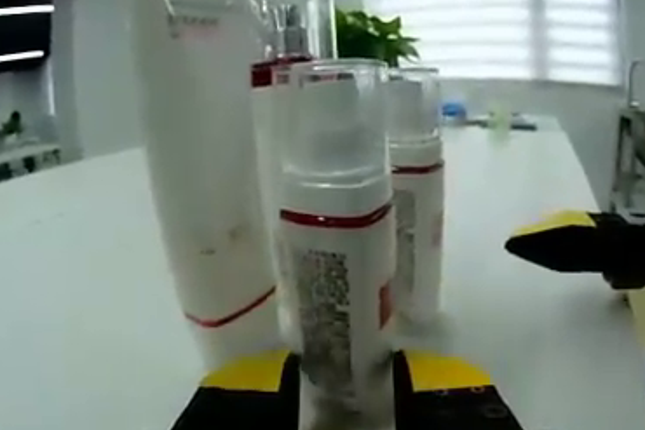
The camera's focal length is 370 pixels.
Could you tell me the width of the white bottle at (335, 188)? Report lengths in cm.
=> 3.2 centimetres
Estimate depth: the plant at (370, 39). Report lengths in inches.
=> 35.6 inches
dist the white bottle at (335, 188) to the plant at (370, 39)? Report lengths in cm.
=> 89.9 centimetres
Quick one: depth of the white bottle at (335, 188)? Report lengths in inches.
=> 3.6 inches
